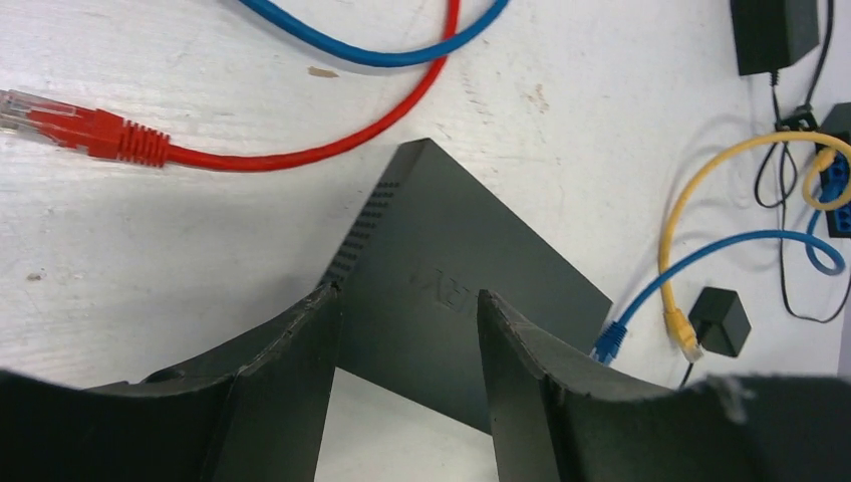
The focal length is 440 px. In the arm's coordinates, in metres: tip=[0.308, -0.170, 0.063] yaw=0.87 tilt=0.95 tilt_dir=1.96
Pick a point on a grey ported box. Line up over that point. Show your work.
Grey ported box: at (439, 245)
Going straight down, the gripper lands at: (370, 283)
Gap right in the image ≈ 0.032 m
Gap up in the image ≈ 0.014 m
Image right, in the arm's axes = (cos(yaw), sin(yaw)) = (cos(0.87), sin(0.87)) = (0.645, 0.764)
Image up, in the arm's axes = (-sin(yaw), cos(yaw)) = (-0.764, 0.645)
Move = gap right × image right + gap up × image up = 0.032 × (0.645, 0.764) + 0.014 × (-0.764, 0.645) = (0.010, 0.033) m
Goal = tip + move = (0.308, -0.170) + (0.010, 0.033) = (0.318, -0.137) m
Length of the move = √(0.010² + 0.033²) = 0.034 m
Lined up to begin with (within 0.02 m)? 0.034 ≥ 0.02, so no
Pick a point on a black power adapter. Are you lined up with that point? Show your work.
Black power adapter: at (775, 24)
Going straight down, the gripper lands at: (370, 283)
Gap right in the image ≈ 0.332 m
Gap up in the image ≈ 0.173 m
Image right, in the arm's axes = (cos(yaw), sin(yaw)) = (cos(0.87), sin(0.87)) = (0.645, 0.764)
Image up, in the arm's axes = (-sin(yaw), cos(yaw)) = (-0.764, 0.645)
Move = gap right × image right + gap up × image up = 0.332 × (0.645, 0.764) + 0.173 × (-0.764, 0.645) = (0.082, 0.365) m
Goal = tip + move = (0.308, -0.170) + (0.082, 0.365) = (0.390, 0.195) m
Length of the move = √(0.082² + 0.365²) = 0.374 m
Lined up (within 0.02 m)? 0.374 ≥ 0.02, so no
